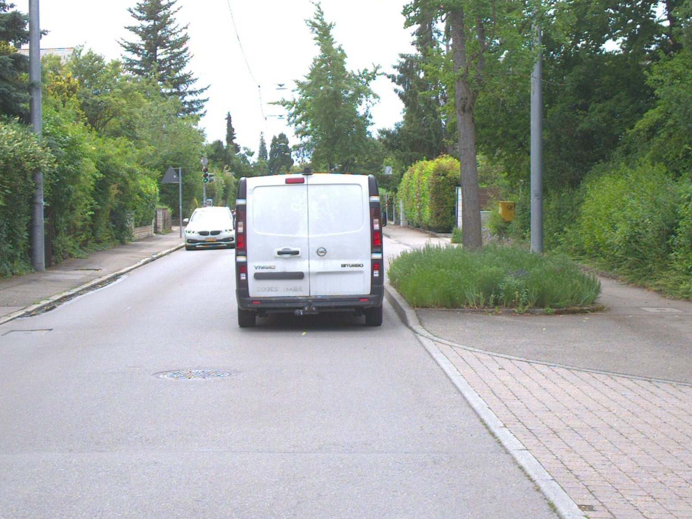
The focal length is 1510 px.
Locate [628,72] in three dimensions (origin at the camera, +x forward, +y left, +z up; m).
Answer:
(40.98, -7.66, 5.05)

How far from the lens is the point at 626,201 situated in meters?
29.1

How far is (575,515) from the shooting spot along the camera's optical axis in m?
7.86

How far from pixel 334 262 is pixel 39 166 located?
14651 mm

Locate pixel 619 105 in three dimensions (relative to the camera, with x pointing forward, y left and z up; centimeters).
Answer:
(3723, -674, 378)

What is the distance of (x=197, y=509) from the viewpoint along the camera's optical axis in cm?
785

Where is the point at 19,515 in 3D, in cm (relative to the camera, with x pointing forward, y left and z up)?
(772, 168, -131)

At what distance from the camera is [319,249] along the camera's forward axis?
17882 mm

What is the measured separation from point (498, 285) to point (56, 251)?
56.1 ft

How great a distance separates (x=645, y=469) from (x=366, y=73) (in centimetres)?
6881

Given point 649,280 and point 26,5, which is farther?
point 26,5

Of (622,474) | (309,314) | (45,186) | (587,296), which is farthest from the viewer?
(45,186)

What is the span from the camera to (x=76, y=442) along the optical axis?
1013 cm

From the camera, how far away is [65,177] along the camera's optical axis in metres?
37.5

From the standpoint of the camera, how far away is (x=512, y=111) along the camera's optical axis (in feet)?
135

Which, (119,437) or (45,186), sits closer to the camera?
(119,437)

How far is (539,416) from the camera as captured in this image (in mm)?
11560

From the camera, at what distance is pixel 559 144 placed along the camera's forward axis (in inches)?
1504

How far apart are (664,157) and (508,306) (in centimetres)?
1272

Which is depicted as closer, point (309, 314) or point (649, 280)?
point (309, 314)

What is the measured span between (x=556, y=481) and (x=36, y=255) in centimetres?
2685

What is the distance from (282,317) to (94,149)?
22071mm

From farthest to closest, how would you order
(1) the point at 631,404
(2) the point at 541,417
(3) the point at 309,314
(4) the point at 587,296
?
(4) the point at 587,296 > (3) the point at 309,314 > (1) the point at 631,404 > (2) the point at 541,417
